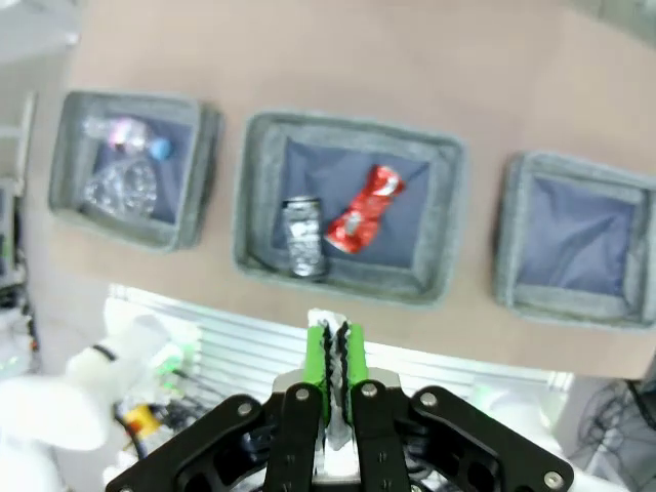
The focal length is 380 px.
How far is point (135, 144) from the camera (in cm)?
51.2
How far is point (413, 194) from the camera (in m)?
0.51
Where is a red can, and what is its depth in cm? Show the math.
Location: (352, 231)
Edges: (339, 248), (395, 172)
Apparent size = √((395 - 339)² + (248 - 172)²) = 94 px
Physical size ≈ 12.2 cm
Depth = focal length · physical size / apparent size = 380 · 12.2 / 94 = 49.3 cm
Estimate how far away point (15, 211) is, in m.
1.67
